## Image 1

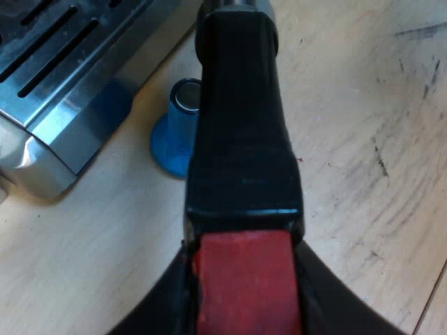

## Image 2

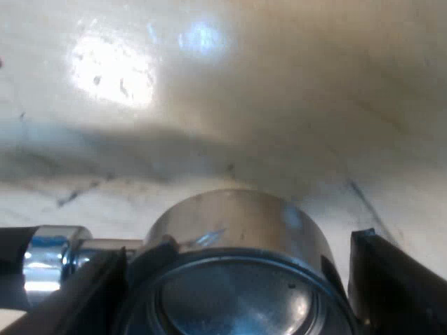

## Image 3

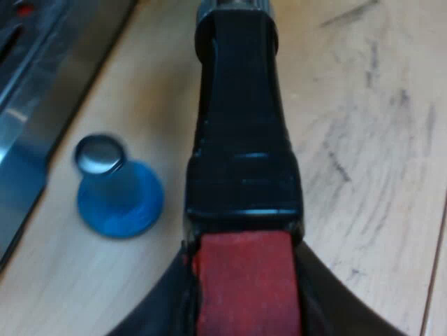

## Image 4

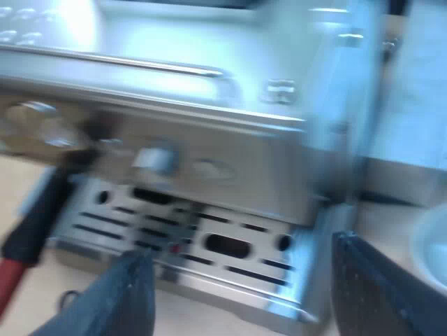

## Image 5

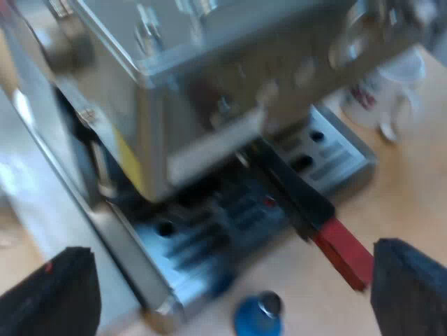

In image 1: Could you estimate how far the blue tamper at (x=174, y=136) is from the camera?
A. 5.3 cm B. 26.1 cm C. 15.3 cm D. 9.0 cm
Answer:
B. 26.1 cm
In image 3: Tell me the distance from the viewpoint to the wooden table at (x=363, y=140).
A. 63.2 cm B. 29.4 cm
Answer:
B. 29.4 cm
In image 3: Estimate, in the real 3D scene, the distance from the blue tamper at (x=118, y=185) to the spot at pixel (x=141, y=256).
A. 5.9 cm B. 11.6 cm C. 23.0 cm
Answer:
A. 5.9 cm
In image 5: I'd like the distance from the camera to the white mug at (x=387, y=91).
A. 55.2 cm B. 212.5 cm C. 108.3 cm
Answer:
A. 55.2 cm
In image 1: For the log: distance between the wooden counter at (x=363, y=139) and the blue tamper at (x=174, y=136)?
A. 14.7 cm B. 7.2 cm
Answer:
A. 14.7 cm
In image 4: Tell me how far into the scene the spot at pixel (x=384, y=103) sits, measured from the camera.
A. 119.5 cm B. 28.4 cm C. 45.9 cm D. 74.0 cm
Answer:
C. 45.9 cm
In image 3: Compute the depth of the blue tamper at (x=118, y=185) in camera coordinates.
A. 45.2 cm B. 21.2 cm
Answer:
B. 21.2 cm
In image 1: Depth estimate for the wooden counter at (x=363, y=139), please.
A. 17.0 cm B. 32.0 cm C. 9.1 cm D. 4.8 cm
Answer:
B. 32.0 cm
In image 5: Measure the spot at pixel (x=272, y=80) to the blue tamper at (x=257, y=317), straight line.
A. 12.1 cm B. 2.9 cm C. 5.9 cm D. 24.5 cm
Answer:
D. 24.5 cm
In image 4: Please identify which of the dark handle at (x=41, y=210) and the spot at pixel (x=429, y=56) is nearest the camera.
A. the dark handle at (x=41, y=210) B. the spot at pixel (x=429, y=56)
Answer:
A. the dark handle at (x=41, y=210)
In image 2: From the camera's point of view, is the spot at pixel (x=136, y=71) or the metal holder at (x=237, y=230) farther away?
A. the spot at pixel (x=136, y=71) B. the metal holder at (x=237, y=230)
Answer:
A. the spot at pixel (x=136, y=71)
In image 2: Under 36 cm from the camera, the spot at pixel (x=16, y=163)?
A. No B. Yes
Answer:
B. Yes
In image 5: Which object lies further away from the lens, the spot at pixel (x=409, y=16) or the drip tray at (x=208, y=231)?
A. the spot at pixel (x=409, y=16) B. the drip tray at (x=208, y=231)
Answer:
B. the drip tray at (x=208, y=231)
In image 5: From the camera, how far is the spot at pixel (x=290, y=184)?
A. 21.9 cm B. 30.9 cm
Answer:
B. 30.9 cm
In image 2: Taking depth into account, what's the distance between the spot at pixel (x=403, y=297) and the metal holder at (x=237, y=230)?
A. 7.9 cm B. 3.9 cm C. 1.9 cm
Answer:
B. 3.9 cm
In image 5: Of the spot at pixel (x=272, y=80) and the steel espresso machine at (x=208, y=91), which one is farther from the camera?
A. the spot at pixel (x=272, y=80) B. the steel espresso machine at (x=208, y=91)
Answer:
A. the spot at pixel (x=272, y=80)
